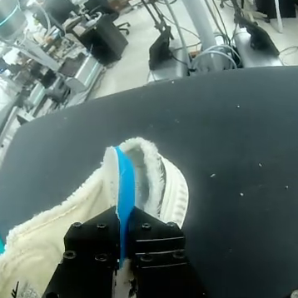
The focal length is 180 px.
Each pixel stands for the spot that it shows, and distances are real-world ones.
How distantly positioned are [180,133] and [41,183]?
0.834 feet

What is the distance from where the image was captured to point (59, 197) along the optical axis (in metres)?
0.233

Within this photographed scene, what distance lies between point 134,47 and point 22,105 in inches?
52.29

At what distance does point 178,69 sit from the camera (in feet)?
2.789

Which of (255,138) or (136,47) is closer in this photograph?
(255,138)

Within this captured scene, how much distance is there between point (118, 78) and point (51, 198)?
1.519 m

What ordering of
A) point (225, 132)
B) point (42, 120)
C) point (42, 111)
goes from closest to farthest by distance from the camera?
point (225, 132) → point (42, 120) → point (42, 111)

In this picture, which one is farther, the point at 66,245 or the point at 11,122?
the point at 11,122

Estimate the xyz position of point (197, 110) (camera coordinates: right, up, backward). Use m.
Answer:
(0.056, 0.043, -0.194)

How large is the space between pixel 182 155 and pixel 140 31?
2.268 meters

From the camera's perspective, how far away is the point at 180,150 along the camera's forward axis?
18.1 cm

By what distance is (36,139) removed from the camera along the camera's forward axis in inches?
14.51

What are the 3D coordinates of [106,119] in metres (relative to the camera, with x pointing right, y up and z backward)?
(-0.065, 0.045, -0.263)

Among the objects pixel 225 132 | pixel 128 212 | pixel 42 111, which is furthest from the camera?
pixel 42 111

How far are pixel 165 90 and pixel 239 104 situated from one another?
10.3 centimetres

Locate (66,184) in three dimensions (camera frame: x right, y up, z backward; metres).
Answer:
(-0.121, -0.054, -0.238)

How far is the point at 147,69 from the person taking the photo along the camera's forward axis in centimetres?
140.1

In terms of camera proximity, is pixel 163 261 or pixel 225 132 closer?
pixel 163 261

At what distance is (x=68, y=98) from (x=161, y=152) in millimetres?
1899

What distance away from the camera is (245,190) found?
0.437ft

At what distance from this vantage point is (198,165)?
165 millimetres

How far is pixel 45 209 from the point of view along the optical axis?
0.773ft

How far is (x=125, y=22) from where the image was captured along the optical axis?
2053 mm
